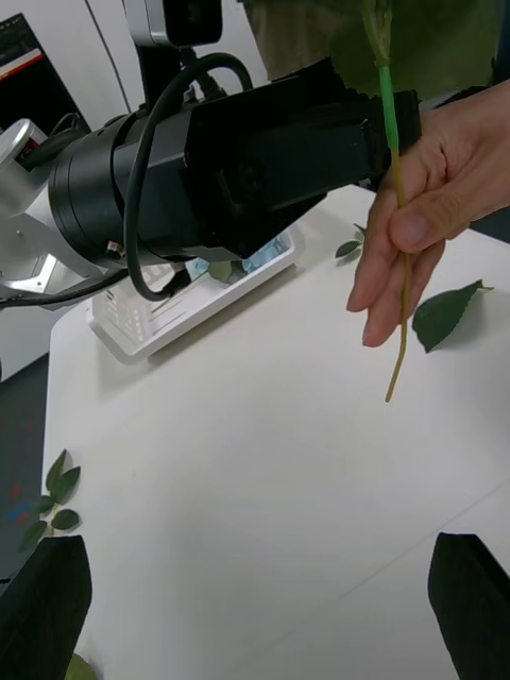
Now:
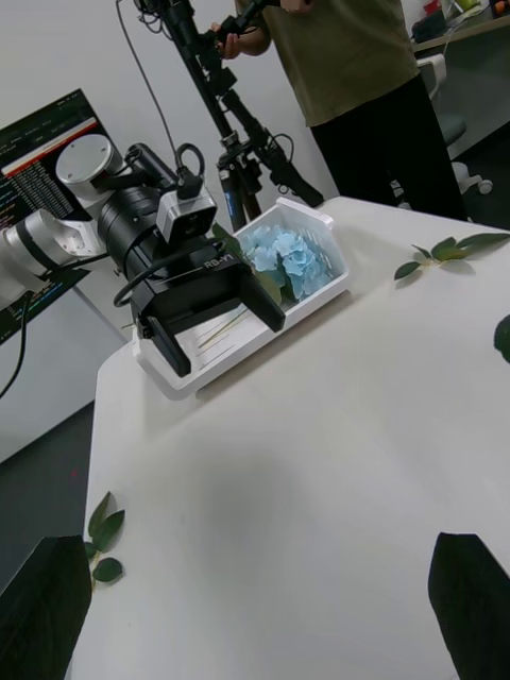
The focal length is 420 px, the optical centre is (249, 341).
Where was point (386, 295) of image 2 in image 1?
[327, 272]
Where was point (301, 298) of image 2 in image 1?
[249, 269]
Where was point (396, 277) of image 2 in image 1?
[337, 255]
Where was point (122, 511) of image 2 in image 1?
[78, 467]
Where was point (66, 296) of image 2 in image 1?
hidden
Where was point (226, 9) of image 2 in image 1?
out of view
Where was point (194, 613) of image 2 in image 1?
[144, 554]
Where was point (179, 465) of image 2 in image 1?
[131, 426]
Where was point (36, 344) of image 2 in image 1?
out of view
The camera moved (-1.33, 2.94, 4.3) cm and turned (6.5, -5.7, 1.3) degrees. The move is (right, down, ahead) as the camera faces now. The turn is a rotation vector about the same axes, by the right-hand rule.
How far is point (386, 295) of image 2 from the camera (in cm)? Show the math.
Match in image 1: (327, 272)
Lens distortion: small
With the camera's turn undone = (327, 272) rotated by (-6.5, 5.7, -1.3) degrees = (369, 317)
Disparity in y = 317 - 295 = 22 px
Pixels from centre = 317 - 341 = -24 px
Depth = (focal length · move down - pixels from centre · move ahead) / disparity = (420 · 2.94 - (-24) · 4.3) / 22 = (1234.8 - (-103.2)) / 22 = 1338 / 22 = 60.8 cm
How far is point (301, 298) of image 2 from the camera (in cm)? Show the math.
Match in image 1: (249, 269)
Lens distortion: small
With the camera's turn undone = (249, 269) rotated by (-6.5, 5.7, -1.3) degrees = (290, 317)
Disparity in y = 317 - 298 = 19 px
Pixels from centre = 317 - 341 = -24 px
Depth = (focal length · move down - pixels from centre · move ahead) / disparity = (420 · 2.94 - (-24) · 4.3) / 19 = (1234.8 - (-103.2)) / 19 = 1338 / 19 = 70.4 cm
